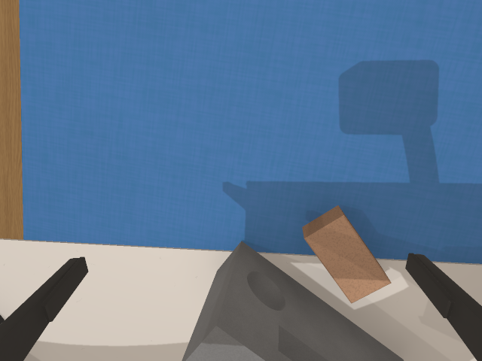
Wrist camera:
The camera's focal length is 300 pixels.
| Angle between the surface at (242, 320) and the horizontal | 90° |
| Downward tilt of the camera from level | 75° |
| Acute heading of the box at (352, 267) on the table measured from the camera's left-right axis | 54° |
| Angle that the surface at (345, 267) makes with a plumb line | 90° |
